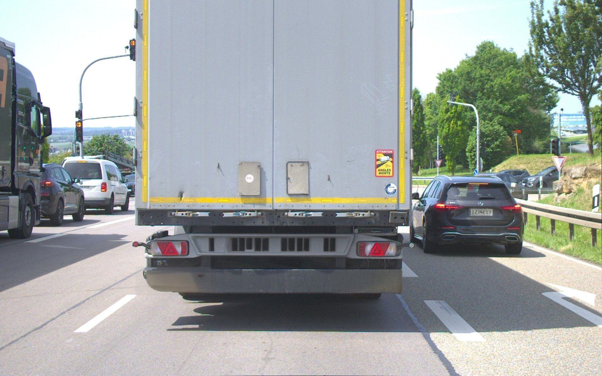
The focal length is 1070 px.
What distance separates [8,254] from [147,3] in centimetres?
1027

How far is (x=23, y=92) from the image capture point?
22.3 meters

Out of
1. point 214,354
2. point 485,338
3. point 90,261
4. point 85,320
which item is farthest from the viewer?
point 90,261

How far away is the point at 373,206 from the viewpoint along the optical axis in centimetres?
967

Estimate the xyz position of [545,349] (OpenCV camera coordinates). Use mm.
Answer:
(2146, 1429, 9362)

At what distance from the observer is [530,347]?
370 inches

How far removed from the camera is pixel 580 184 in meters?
33.6

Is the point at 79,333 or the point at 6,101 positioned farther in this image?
the point at 6,101

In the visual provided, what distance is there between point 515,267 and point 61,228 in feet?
43.4

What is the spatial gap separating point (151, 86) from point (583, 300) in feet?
20.6

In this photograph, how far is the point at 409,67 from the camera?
9631 mm

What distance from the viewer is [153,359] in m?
8.77

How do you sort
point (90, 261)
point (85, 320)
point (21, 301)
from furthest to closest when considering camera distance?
point (90, 261) > point (21, 301) > point (85, 320)

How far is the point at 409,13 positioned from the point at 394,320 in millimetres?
2822

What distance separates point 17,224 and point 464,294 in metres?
11.0

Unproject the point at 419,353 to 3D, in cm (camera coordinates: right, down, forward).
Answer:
(103, 143, 912)

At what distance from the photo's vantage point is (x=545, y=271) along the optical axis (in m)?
16.7

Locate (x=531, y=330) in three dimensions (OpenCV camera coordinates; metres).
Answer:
(2.27, 1.42, 10.49)

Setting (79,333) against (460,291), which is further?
(460,291)

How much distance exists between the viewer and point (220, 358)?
8822 mm

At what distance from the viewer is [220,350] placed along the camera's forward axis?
9.15 m

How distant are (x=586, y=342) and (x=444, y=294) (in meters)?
3.87

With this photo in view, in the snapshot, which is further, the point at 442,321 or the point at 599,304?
the point at 599,304
